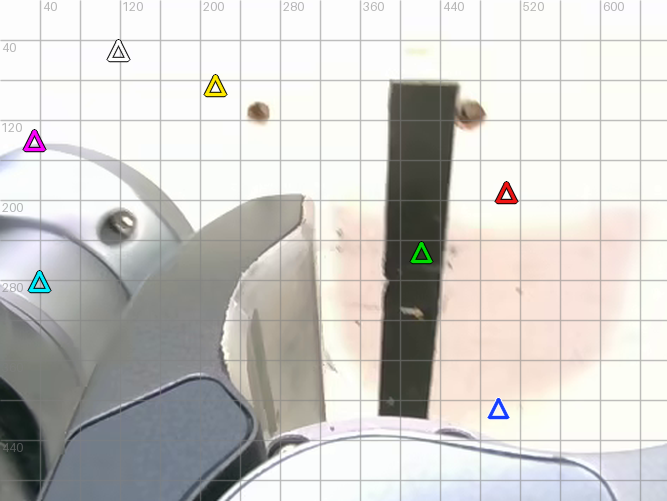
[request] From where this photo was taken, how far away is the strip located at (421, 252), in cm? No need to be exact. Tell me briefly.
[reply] 19 cm.
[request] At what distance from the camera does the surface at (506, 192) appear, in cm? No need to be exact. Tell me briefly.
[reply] Maybe 17 cm.
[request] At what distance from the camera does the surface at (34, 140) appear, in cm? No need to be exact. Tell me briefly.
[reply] Depth: 19 cm.
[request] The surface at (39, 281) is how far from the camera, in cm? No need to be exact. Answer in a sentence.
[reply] The camera is 16 cm from the surface at (39, 281).
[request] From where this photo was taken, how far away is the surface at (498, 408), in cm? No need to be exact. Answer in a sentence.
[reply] Its depth is about 22 cm.
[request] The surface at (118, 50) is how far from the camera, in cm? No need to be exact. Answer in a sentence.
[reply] I'd say 17 cm.
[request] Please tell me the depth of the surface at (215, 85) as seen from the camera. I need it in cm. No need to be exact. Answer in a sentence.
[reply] I'd estimate 17 cm.
